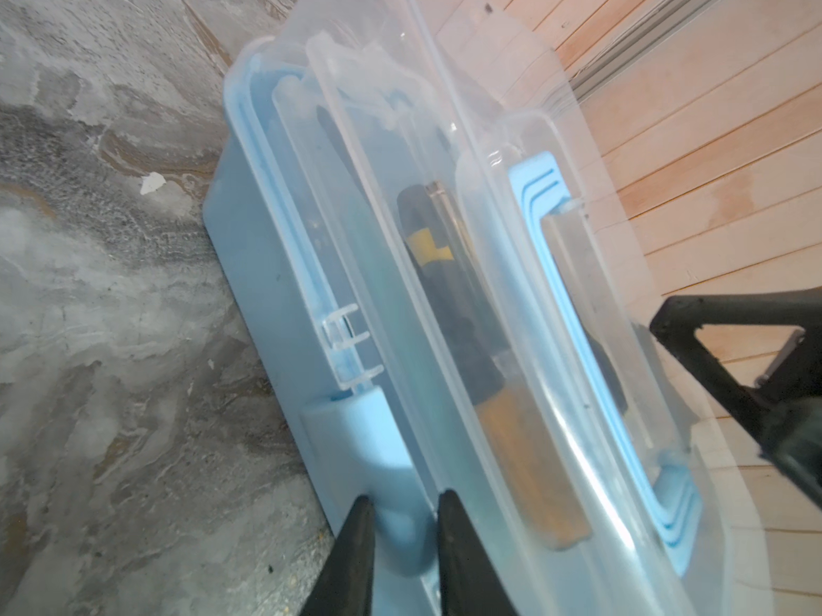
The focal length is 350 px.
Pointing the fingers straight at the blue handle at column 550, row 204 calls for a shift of 45 millimeters to the right and 66 millimeters up.
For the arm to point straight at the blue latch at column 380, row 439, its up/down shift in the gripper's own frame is 14 millimeters up.
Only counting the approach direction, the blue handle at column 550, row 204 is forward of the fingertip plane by 48 millimeters.
